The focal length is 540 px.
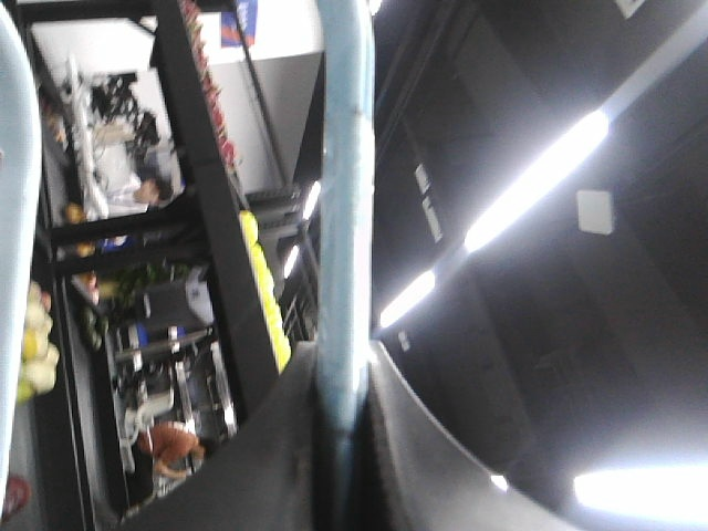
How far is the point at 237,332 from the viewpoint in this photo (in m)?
1.533

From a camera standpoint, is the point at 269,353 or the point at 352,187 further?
the point at 269,353

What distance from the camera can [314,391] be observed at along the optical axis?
0.096 m

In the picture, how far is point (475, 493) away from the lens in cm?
6.7

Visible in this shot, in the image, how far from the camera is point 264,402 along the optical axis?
0.295 feet

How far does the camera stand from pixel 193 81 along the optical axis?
6.098ft

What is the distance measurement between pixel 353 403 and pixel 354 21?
68 mm

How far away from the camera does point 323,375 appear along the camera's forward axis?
96mm

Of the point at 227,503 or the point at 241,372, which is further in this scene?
the point at 241,372

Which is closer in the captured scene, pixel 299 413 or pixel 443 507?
pixel 443 507

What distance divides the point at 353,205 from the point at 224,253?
62.41 inches

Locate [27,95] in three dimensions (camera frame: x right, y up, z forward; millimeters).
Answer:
(-118, 55, 206)

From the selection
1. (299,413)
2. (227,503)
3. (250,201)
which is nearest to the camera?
(227,503)

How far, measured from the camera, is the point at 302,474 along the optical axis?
7.1 cm

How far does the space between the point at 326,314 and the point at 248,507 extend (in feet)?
0.121

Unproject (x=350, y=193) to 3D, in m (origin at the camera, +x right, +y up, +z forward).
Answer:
(0.001, 0.008, 0.093)

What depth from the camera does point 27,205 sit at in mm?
218

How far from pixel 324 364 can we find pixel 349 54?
0.182 feet

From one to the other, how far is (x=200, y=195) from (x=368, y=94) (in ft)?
5.418

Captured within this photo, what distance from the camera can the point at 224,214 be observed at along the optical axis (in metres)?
1.670

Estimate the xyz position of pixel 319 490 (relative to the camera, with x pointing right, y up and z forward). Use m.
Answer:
(-0.004, -0.041, 0.092)

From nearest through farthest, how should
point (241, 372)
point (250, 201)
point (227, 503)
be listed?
point (227, 503) → point (241, 372) → point (250, 201)
